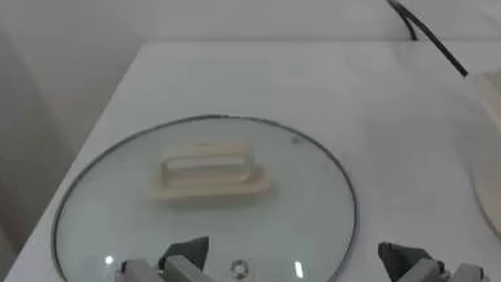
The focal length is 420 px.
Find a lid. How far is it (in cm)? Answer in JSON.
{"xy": [226, 178], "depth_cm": 37.9}
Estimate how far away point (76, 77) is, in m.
0.718
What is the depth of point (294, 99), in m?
0.553
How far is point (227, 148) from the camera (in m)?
0.376
